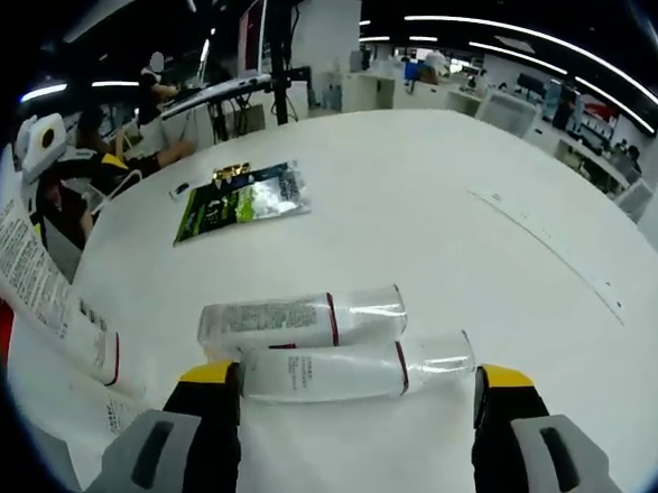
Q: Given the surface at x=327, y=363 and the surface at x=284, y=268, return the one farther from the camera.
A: surface at x=284, y=268
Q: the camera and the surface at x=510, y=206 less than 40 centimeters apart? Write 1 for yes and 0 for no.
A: 1
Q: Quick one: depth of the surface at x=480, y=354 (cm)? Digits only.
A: 12.1
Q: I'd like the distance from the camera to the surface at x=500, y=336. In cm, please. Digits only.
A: 12.7
